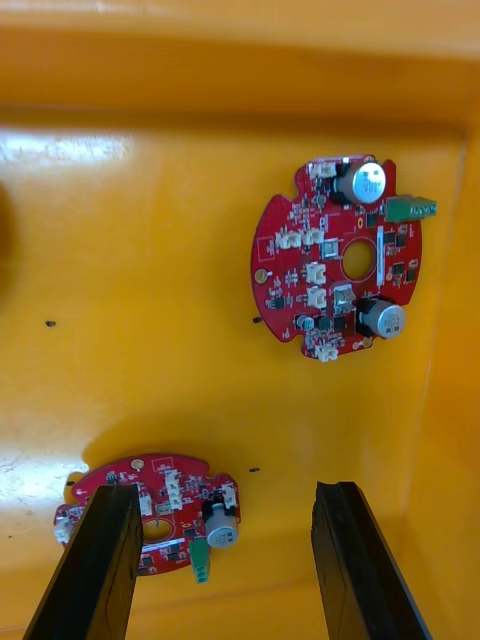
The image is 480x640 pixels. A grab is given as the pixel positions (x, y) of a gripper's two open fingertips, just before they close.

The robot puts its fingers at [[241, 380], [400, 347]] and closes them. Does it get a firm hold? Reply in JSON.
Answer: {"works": false, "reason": "slips"}

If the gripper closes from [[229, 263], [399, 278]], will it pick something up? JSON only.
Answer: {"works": true}

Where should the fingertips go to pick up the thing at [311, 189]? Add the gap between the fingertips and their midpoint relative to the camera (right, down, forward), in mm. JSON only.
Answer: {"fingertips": [[234, 299], [407, 255]], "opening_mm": 87, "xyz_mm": [44, -16, 184]}

